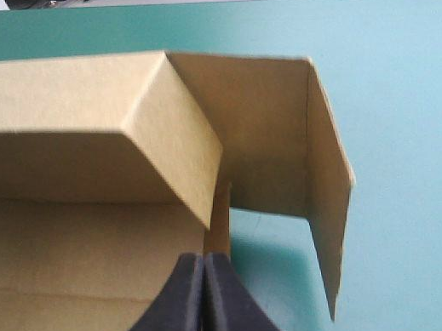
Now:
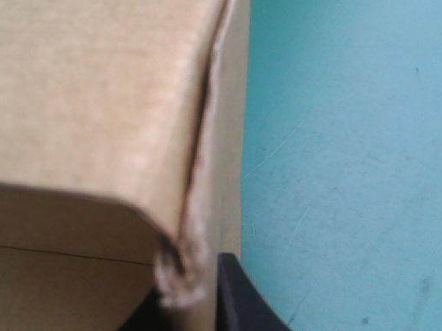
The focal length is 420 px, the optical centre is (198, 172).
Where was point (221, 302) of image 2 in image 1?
on the gripper
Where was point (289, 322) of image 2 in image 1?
[258, 218]
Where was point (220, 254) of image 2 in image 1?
on the gripper
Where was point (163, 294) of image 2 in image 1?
on the gripper
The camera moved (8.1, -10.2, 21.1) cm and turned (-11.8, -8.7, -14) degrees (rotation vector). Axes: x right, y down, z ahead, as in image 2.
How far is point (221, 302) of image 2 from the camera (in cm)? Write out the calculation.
In image 1: it moves with the camera, so can't triangulate
Depth ≈ 9.3 cm
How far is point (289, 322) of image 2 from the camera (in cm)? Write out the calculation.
In image 1: (258, 218)
Lens distortion: small
Without the rotation = (258, 218) rotated by (11.8, 8.7, 14) degrees = (321, 153)
Parallax in y = 153 − 322 = -169 px
Pixels from centre = 153 − 172 = -19 px
Depth = (focal length × move down − pixels from centre × move ahead) ÷ parallax = (420 × (-10.2) − (-19) × 21.1) ÷ (-169) = (-4284 − (-400.9)) ÷ (-169) = -3883.1 ÷ (-169) = 23.0 cm
